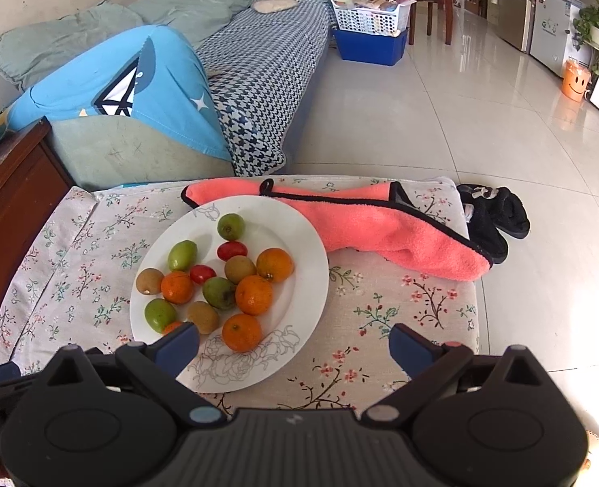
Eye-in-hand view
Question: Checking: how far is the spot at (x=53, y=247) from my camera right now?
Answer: I'd say 0.363 metres.

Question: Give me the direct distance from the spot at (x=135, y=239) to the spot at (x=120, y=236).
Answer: 0.033 metres or so.

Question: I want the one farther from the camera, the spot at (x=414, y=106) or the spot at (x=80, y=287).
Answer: I'd go with the spot at (x=414, y=106).

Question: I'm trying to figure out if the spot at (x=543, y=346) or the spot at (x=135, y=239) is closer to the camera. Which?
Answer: Going with the spot at (x=135, y=239).

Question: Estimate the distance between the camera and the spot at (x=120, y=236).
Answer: It's 0.371 metres away.

